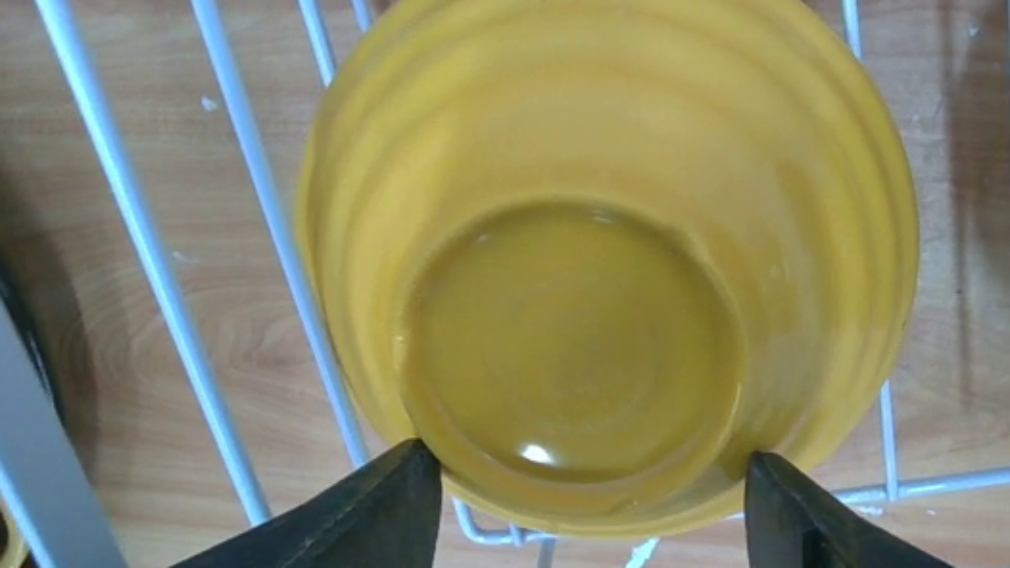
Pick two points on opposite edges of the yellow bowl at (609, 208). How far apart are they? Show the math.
Actual span ≈ 10.6 cm
Opposite edges: (331, 331), (895, 131)
Span in the image = √((895 − 331)² + (331 − 131)²) = 598 px
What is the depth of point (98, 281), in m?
0.212
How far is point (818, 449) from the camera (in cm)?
14.8
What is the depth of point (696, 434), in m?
0.129
